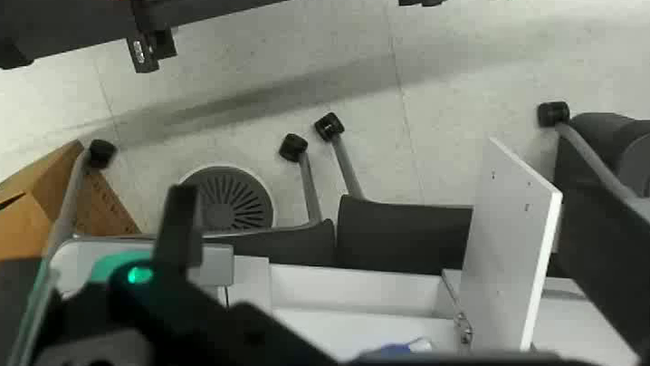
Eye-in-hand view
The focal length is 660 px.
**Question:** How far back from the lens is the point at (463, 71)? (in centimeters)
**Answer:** 140.6

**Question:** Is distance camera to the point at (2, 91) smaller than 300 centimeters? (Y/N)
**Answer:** Y

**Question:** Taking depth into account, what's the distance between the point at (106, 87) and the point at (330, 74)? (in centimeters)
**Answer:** 47.5

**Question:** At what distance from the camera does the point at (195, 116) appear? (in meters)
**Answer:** 1.397

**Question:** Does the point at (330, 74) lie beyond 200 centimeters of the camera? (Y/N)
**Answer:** N

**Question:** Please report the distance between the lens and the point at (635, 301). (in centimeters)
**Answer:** 13.9

